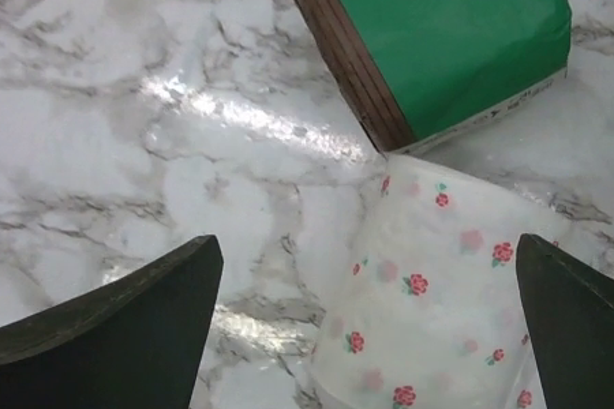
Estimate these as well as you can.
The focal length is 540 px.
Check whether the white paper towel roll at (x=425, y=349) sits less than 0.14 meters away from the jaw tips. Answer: Yep.
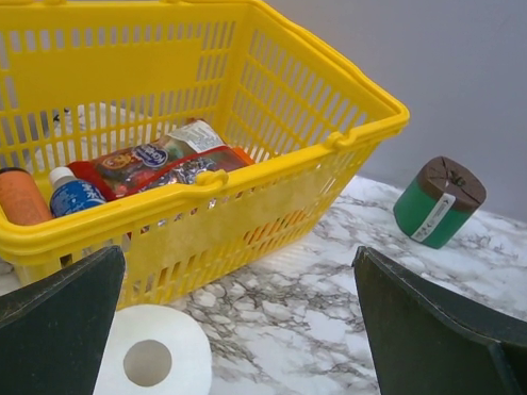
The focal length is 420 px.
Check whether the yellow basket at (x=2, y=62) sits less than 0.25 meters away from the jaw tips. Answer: Nope.
